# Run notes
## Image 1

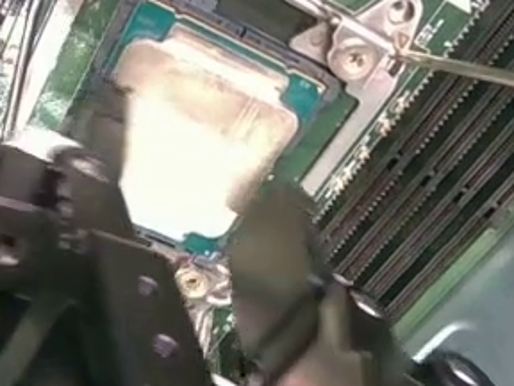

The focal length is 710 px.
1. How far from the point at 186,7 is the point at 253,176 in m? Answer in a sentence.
The straight-line distance between the point at 253,176 and the point at 186,7 is 0.042 meters.
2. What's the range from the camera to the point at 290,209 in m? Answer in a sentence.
The distance between the lens and the point at 290,209 is 0.150 meters.
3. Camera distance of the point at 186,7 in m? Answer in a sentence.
From where the picture was taken, the point at 186,7 is about 0.147 meters away.
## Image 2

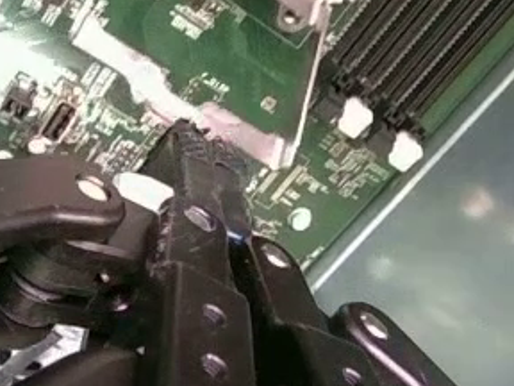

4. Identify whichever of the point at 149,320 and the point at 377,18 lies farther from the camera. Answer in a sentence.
Of the point at 149,320 and the point at 377,18, the one sitting further away is the point at 377,18.
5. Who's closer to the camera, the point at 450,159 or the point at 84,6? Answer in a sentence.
Of the point at 450,159 and the point at 84,6, the one in front from the camera's view is the point at 84,6.
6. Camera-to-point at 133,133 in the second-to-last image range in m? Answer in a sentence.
Along the camera's viewing axis, the point at 133,133 in the second-to-last image is 0.156 meters out.
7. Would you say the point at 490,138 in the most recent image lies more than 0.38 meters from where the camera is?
no
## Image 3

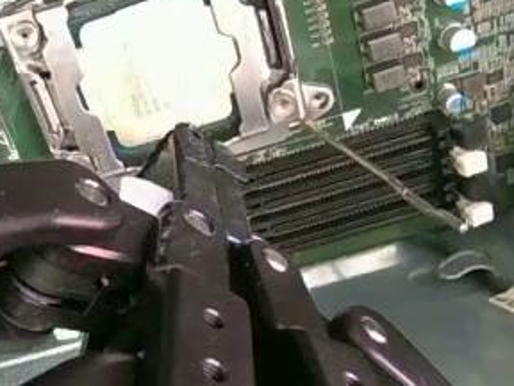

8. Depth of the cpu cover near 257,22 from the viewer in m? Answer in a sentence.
From the lens, the cpu cover near 257,22 is about 0.217 meters away.
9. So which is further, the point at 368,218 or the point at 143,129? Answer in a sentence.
Of the point at 368,218 and the point at 143,129, the one with the larger depth is the point at 368,218.
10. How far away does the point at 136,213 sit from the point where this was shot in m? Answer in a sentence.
From where the picture was taken, the point at 136,213 is about 0.122 meters away.
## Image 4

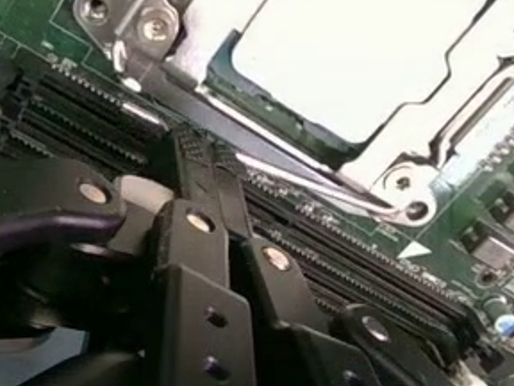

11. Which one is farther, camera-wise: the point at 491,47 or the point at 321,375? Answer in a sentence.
Out of the point at 491,47 and the point at 321,375, the one further from the camera is the point at 491,47.
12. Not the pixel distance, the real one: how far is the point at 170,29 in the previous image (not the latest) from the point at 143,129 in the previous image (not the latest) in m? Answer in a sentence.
The Euclidean distance from the point at 170,29 in the previous image (not the latest) to the point at 143,129 in the previous image (not the latest) measures 0.033 meters.
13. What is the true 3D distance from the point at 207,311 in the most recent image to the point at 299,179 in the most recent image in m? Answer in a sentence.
Taking depth into account, the point at 207,311 in the most recent image and the point at 299,179 in the most recent image are 0.087 meters apart.
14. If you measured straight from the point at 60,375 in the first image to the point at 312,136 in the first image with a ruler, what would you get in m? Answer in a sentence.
Going straight from the point at 60,375 in the first image to the point at 312,136 in the first image covers 0.109 meters.
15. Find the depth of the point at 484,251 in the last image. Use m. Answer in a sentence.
The distance between the lens and the point at 484,251 in the last image is 0.188 meters.
